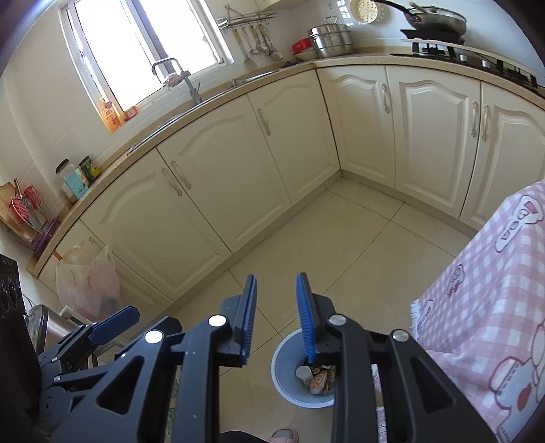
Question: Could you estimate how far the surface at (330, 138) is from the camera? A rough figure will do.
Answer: 113 centimetres

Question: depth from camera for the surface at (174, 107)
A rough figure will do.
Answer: 104 centimetres

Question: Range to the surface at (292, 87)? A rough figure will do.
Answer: 84 centimetres

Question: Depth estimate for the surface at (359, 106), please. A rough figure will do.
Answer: 83 centimetres

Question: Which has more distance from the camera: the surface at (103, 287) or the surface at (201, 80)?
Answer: the surface at (201, 80)

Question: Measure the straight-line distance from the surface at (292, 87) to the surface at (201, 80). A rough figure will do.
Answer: 65 centimetres

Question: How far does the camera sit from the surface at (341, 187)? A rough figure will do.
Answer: 128 centimetres

